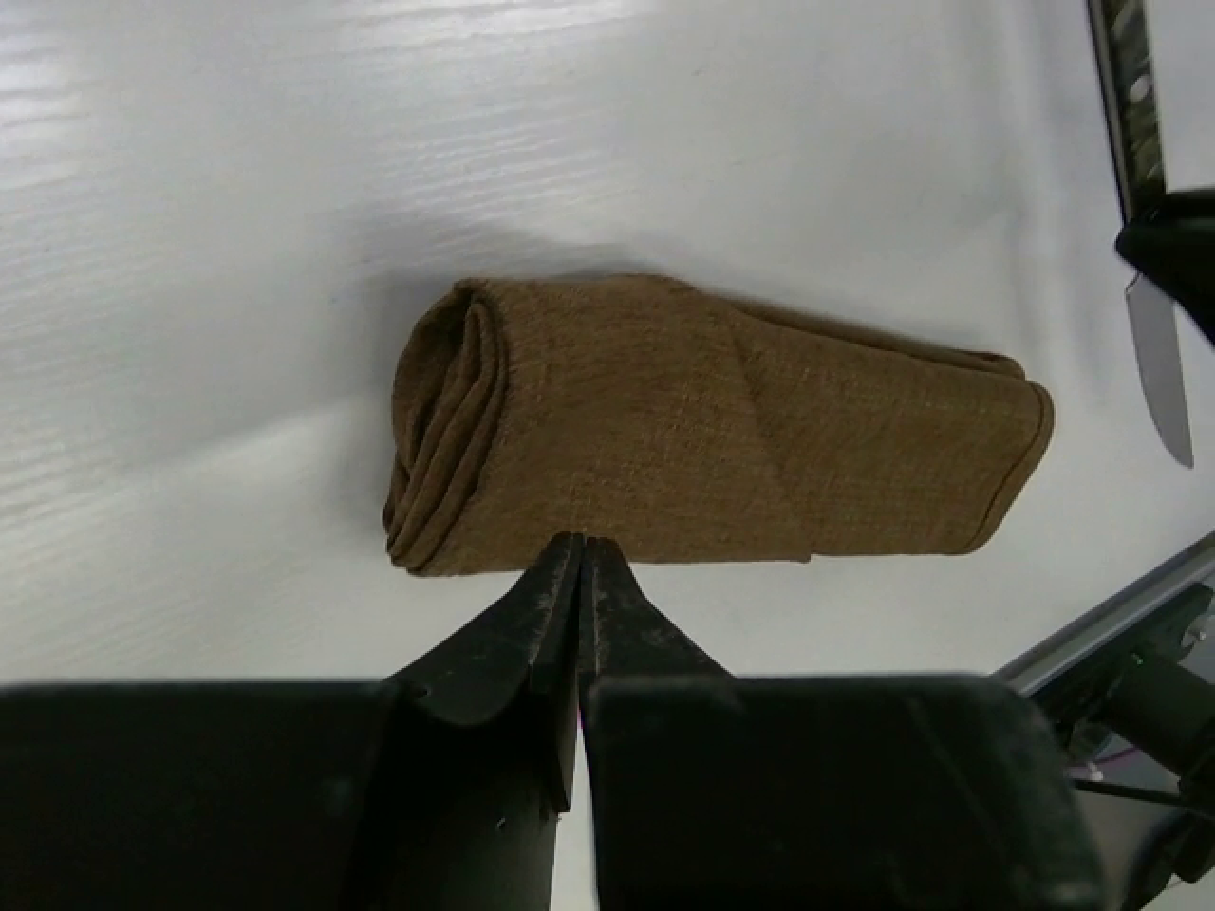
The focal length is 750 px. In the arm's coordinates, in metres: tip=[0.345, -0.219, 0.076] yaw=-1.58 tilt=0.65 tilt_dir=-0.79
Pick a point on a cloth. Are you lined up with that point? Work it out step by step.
Cloth: at (690, 426)
Where the gripper would land if lowered vertically: (520, 479)
Error right in the image ≈ 0.056 m
Error up in the image ≈ -0.001 m
Image right, in the arm's axes = (cos(yaw), sin(yaw)) = (cos(-1.58), sin(-1.58)) = (-0.009, -1.000)
Image up, in the arm's axes = (-sin(yaw), cos(yaw)) = (1.000, -0.009)
Move = error right × image right + error up × image up = 0.056 × (-0.009, -1.000) + (-0.001) × (1.000, -0.009) = (-0.002, -0.056) m
Goal = tip + move = (0.345, -0.219) + (-0.002, -0.056) = (0.343, -0.275) m
Distance to move = √((-0.002)² + (-0.056)²) = 0.056 m
Lined up (within 0.02 m)? 0.056 ≥ 0.02, so no
